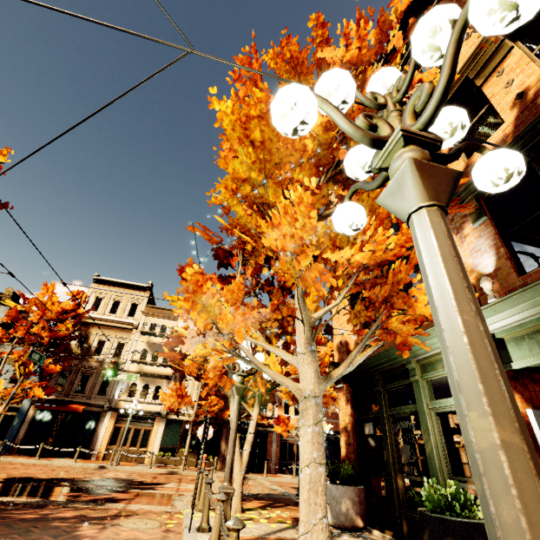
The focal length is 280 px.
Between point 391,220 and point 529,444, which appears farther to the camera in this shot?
point 391,220

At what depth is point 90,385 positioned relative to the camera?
2249cm

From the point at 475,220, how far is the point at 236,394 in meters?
6.12

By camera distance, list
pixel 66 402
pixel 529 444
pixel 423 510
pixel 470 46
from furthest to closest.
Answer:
pixel 66 402 → pixel 470 46 → pixel 423 510 → pixel 529 444

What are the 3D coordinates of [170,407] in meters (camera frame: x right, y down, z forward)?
(-6.97, 9.63, 19.56)

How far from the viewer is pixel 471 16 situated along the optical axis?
1073 mm

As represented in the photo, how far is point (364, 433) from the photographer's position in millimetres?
8199

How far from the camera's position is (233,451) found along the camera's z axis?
550cm

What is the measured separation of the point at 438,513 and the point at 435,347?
9.14ft

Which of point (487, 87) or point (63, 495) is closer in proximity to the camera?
point (487, 87)

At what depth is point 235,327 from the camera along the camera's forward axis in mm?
3953

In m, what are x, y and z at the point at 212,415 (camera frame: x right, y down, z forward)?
(-4.02, 10.11, 19.43)

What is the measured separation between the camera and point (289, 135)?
1.44m

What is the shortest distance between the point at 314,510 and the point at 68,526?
238 inches

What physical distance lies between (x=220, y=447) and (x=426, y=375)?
2102 centimetres

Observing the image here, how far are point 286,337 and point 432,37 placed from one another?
29.1 ft

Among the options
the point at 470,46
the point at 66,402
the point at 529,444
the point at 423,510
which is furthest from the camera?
the point at 66,402

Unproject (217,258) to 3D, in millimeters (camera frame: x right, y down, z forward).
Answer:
(-2246, -514, 11888)

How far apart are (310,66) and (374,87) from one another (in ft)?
20.1

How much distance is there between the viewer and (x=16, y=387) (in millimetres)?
18544

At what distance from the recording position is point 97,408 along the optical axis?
70.9 ft

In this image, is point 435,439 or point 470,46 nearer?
point 435,439

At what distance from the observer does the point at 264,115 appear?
3980 millimetres
